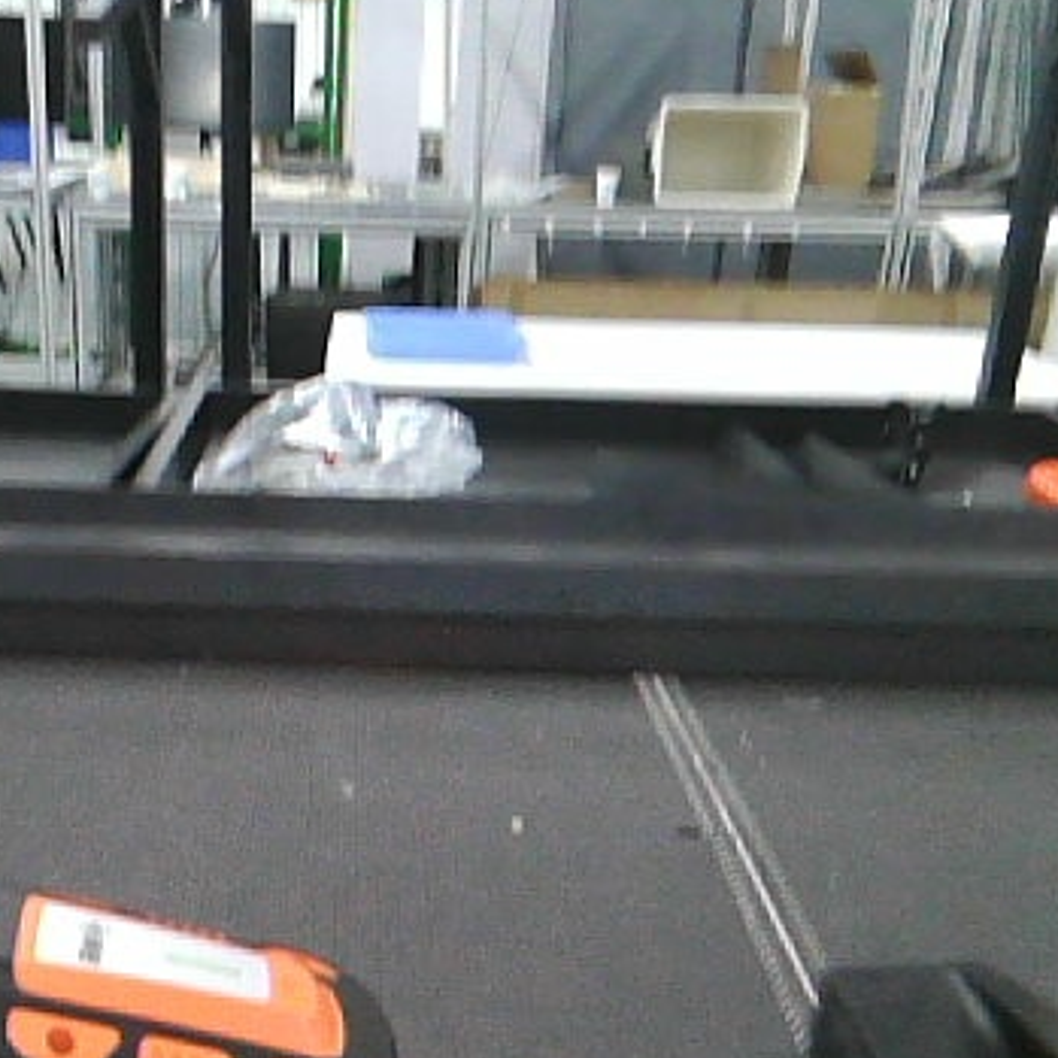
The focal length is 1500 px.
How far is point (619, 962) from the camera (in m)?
0.663
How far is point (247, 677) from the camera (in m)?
0.958
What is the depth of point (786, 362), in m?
2.303
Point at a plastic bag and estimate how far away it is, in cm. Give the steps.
Pixel: (322, 435)
Endpoints: (233, 435), (475, 441)
Apparent size = sqrt((475 - 233)^2 + (441 - 435)^2) = 242 px
True size: about 27.9 cm
Distance = focal length * true size / apparent size = 1500 * 27.9 / 242 = 172.9 cm
